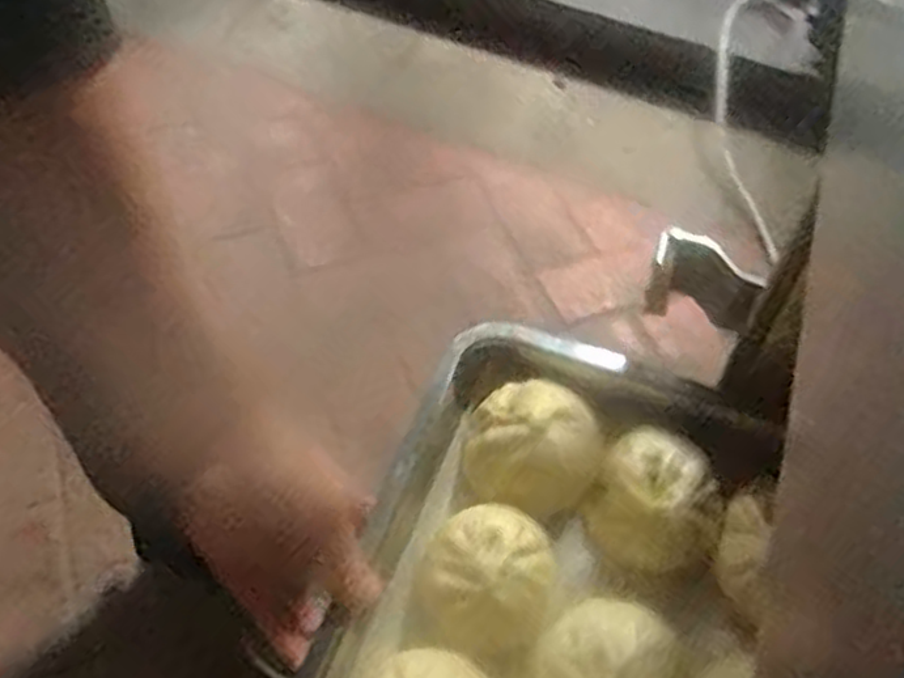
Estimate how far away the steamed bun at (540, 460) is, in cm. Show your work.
Edge pixels: (461, 451), (604, 451)
Actual span: about 8.8 cm
Span in pixels = 604 - 461 = 143 px
Focal length: about 890 px
Depth = focal length * actual span / span in pixels = 890 * 8.8 / 143 = 54.8 cm
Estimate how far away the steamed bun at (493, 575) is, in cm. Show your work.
Edge pixels: (484, 504), (484, 665)
Actual span: about 9.0 cm
Span in pixels = 665 - 504 = 161 px
Depth = focal length * actual span / span in pixels = 890 * 9.0 / 161 = 49.8 cm
